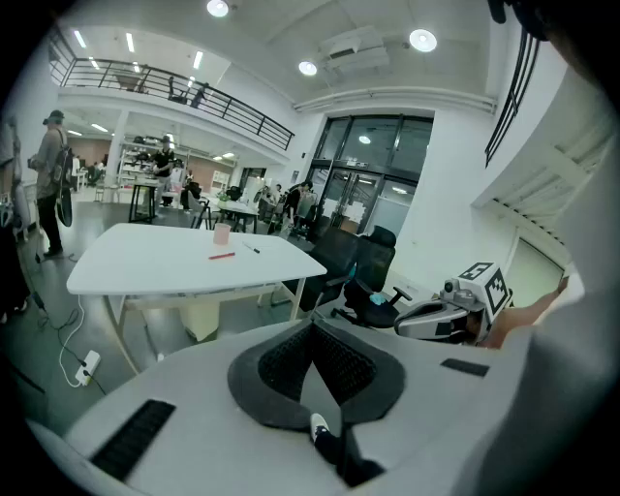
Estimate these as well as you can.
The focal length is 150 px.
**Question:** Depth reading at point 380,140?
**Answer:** 3.43 m.

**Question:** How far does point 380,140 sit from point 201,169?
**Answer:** 6.18 m.

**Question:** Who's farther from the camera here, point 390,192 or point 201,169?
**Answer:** Point 201,169.

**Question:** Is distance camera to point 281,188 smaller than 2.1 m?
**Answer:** No.

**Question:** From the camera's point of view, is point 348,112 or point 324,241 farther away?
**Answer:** Point 348,112.

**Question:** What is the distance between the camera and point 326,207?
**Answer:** 4.36 m.

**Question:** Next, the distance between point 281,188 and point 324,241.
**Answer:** 4.39 m.

